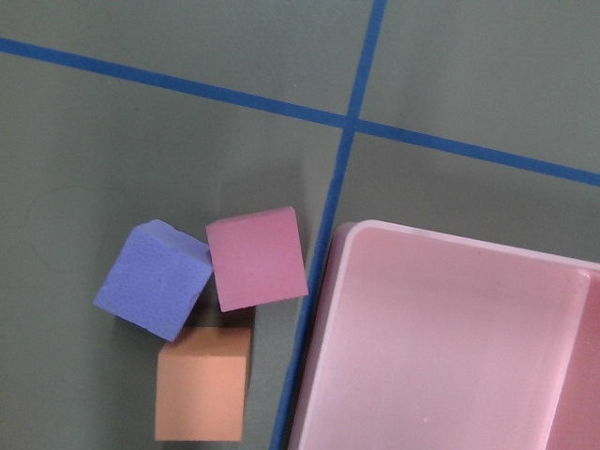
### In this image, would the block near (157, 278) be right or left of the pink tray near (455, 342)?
left

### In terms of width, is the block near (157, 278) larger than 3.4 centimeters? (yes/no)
yes

